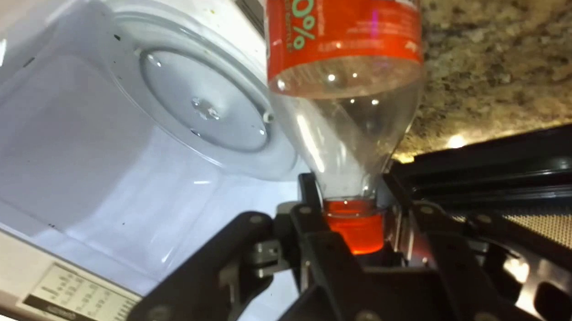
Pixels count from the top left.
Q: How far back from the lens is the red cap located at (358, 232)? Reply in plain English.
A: Seen from the camera, the red cap located at (358, 232) lies at a depth of 14.6 centimeters.
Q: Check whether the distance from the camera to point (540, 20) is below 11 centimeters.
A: no
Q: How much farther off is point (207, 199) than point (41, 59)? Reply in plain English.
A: The distance from the camera to point (207, 199) minus the distance to point (41, 59) comes out to 15.2 centimeters.
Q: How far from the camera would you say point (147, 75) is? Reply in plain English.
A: The range from the camera to point (147, 75) is 38.7 centimeters.
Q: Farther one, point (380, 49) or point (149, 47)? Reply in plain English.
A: Seen from the camera, of point (380, 49) and point (149, 47) the further one is point (149, 47).
